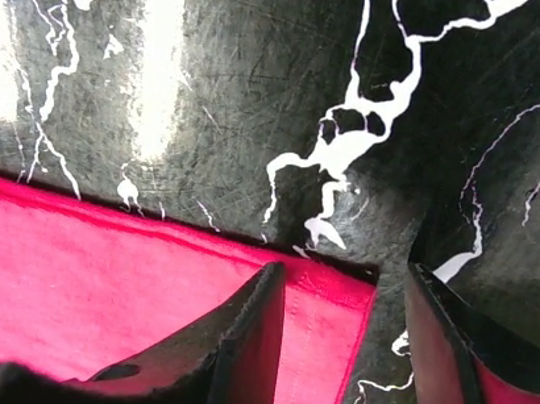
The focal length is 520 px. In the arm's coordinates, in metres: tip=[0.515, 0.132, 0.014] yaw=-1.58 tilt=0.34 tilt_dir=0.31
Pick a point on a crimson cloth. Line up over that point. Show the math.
Crimson cloth: pixel (55, 284)
Going straight down, the gripper lands at: (344, 262)
Gap right in the image ≈ -0.095 m
Gap up in the image ≈ -0.016 m
Image right, in the arm's axes = (cos(yaw), sin(yaw)) = (cos(-1.58), sin(-1.58)) = (-0.009, -1.000)
Image up, in the arm's axes = (-sin(yaw), cos(yaw)) = (1.000, -0.009)
Move = gap right · image right + gap up · image up = -0.095 · (-0.009, -1.000) + (-0.016) · (1.000, -0.009) = (-0.015, 0.095) m
Goal = tip + move = (0.515, 0.132) + (-0.015, 0.095) = (0.500, 0.227) m
Length of the move = √((-0.015)² + 0.095²) = 0.096 m
Lined up before moving (within 0.02 m)? 0.096 ≥ 0.02, so no
